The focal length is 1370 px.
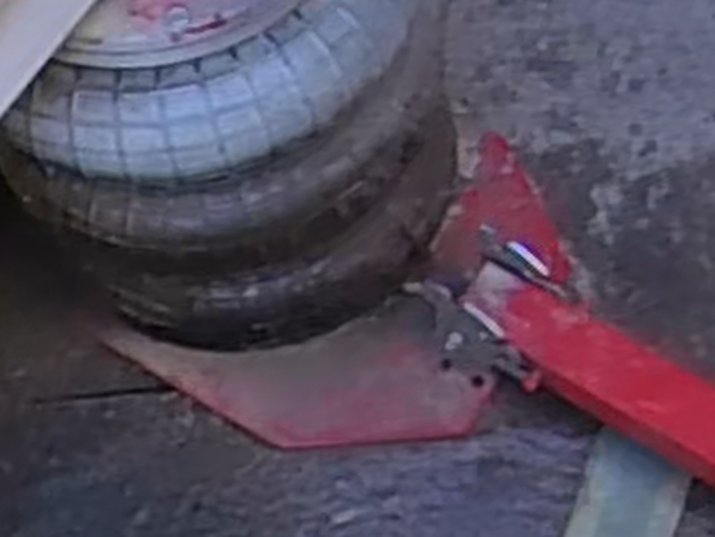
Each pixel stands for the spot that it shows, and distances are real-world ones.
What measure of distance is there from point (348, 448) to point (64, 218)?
20.9 centimetres

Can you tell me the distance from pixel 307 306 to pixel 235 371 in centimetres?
9.5

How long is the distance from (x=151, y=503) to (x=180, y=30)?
319mm

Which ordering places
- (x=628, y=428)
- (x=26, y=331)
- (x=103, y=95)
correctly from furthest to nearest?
(x=26, y=331), (x=628, y=428), (x=103, y=95)

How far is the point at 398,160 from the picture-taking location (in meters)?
0.662

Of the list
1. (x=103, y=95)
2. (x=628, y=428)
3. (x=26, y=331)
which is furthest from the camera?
(x=26, y=331)

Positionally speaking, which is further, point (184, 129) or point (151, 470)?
point (151, 470)

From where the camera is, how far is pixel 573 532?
741 millimetres

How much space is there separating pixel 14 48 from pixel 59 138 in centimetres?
7.2

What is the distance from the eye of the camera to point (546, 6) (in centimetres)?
87.7

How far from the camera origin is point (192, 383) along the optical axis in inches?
31.56

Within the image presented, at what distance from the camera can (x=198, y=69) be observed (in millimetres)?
571

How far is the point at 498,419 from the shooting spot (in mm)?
766

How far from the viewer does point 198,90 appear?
22.54 inches

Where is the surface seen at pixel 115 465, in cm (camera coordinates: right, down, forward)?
(-13.1, 10.8, 79.2)

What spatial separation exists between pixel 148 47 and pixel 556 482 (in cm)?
34.1

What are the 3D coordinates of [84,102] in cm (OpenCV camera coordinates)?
(-11.0, -6.8, 57.8)

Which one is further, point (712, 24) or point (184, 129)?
point (712, 24)

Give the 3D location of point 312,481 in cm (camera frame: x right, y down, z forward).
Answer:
(-2.3, 11.6, 77.0)

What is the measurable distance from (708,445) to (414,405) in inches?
6.46

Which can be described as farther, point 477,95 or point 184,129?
point 477,95

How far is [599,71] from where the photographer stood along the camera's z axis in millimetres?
850

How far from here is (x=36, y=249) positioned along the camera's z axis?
2.756 feet
